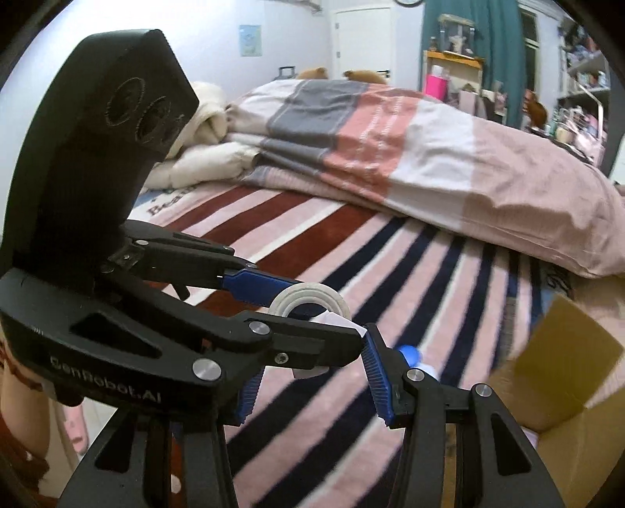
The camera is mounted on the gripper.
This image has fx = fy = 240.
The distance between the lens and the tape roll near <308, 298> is 5 in.
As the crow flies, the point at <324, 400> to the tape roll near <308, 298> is 7 in.
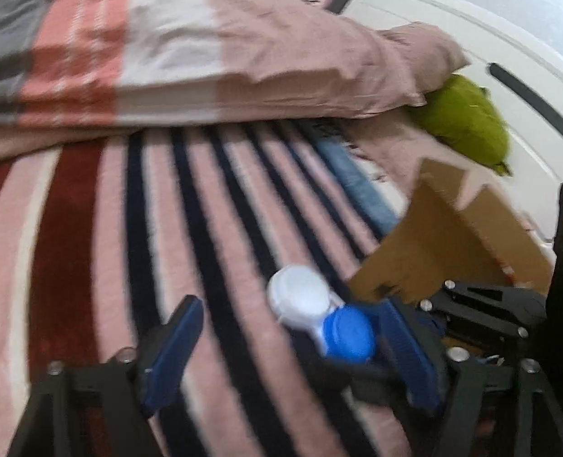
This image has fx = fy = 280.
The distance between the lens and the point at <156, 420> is 6 in.
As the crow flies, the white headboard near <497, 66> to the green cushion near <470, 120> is 13 in.
